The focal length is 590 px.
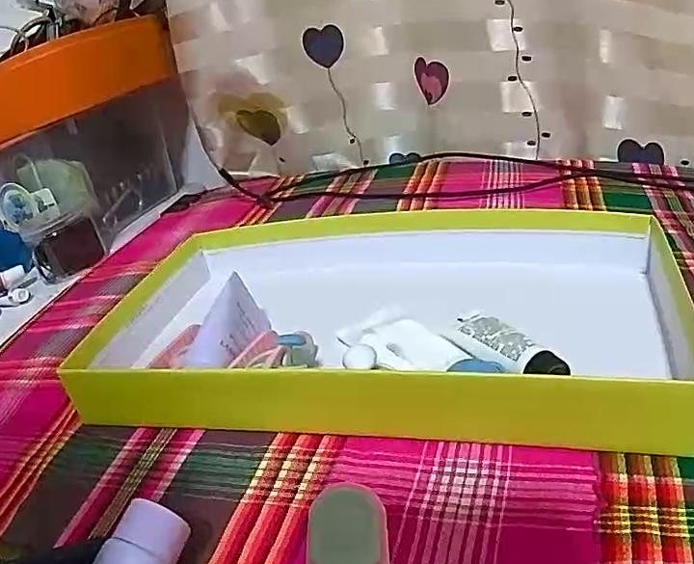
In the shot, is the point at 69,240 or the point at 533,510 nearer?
the point at 533,510

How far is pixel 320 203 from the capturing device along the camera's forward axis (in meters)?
0.51

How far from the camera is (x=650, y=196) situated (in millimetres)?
425

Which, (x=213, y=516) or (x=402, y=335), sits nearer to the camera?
(x=213, y=516)

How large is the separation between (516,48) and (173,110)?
381 millimetres

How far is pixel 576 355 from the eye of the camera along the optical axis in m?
0.25

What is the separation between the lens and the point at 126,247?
0.54 m

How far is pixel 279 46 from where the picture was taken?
559 millimetres

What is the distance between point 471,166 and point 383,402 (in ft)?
1.20

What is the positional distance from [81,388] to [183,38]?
413 mm

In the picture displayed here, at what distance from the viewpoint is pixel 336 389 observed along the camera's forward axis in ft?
0.71

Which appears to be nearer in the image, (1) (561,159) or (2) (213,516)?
(2) (213,516)

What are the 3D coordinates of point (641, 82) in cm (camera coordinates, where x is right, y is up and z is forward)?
(26.1, 20.3, 48.0)

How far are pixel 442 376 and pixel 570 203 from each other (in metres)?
0.28

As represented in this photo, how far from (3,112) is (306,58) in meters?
0.29

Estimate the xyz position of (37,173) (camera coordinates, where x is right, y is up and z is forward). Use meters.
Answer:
(-0.307, 0.131, 0.543)

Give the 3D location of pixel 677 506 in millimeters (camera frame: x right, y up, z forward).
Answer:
(112, -68, 166)

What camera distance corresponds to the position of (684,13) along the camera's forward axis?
1.447ft

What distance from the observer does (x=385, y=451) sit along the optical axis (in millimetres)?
217

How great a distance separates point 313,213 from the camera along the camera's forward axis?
19.31 inches

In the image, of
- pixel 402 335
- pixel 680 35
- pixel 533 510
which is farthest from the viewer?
pixel 680 35

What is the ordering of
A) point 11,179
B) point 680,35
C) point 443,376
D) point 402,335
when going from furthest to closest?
point 11,179 > point 680,35 > point 402,335 > point 443,376

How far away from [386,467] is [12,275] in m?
0.45
